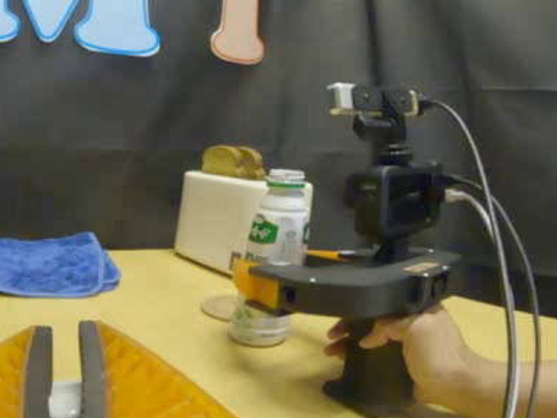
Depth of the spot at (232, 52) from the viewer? In this image, the depth of the spot at (232, 52) is roughly 88.0 centimetres.
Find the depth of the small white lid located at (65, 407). The small white lid located at (65, 407) is at a depth of 9.5 centimetres.
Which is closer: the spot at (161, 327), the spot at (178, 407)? In the depth comparison of the spot at (161, 327) and the spot at (178, 407), the closer one is the spot at (178, 407).
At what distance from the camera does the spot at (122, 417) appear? The spot at (122, 417) is at a depth of 9.5 centimetres.
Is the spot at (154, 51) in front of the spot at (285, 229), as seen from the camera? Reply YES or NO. NO
